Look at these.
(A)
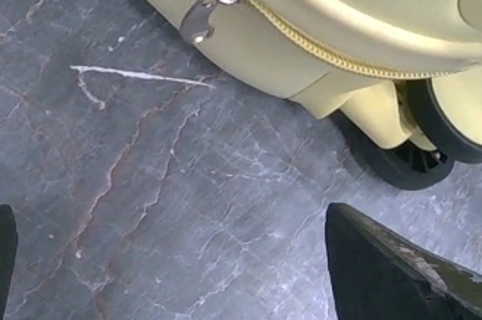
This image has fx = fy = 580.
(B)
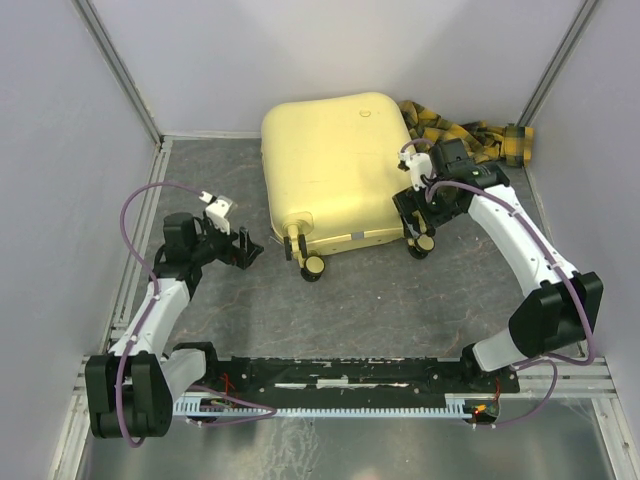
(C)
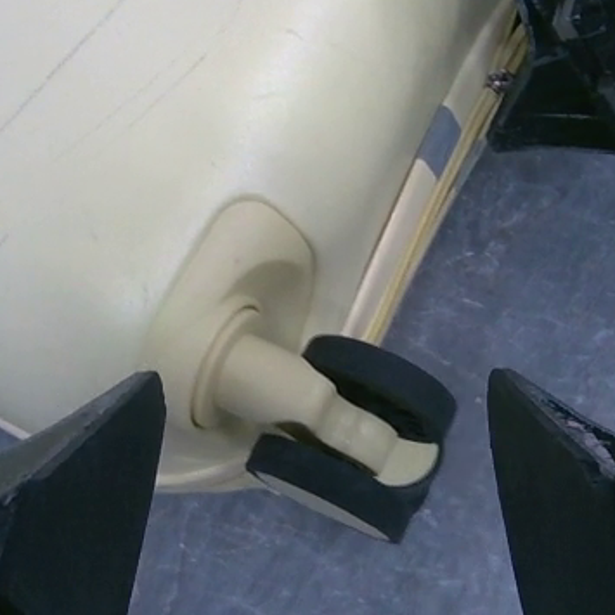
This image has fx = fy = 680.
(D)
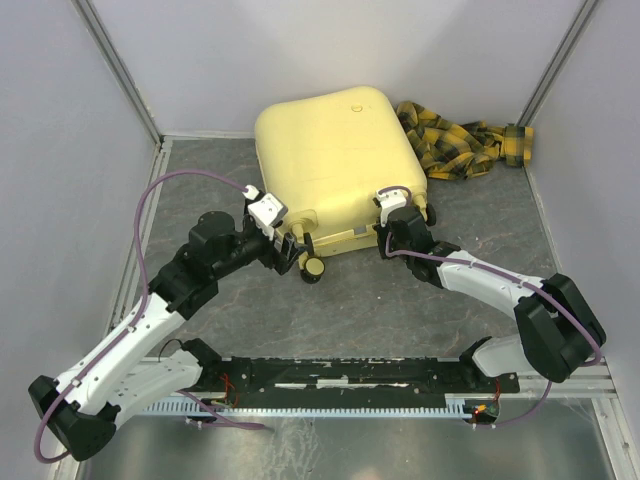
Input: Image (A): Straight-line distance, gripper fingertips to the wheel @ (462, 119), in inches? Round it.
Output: Approximately 6 in
